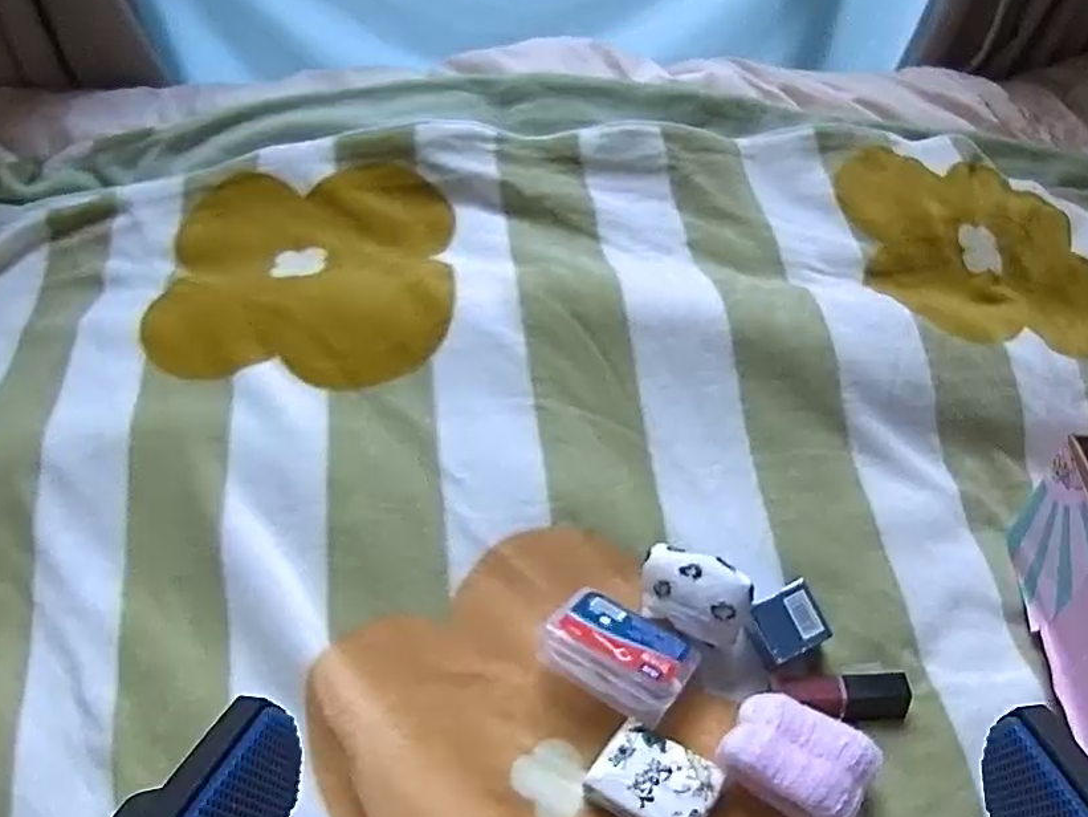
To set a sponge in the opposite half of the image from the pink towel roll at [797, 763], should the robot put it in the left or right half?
Left
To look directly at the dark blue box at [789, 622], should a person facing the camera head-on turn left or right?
Left
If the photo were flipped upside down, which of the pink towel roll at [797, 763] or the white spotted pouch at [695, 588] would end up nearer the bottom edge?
The white spotted pouch
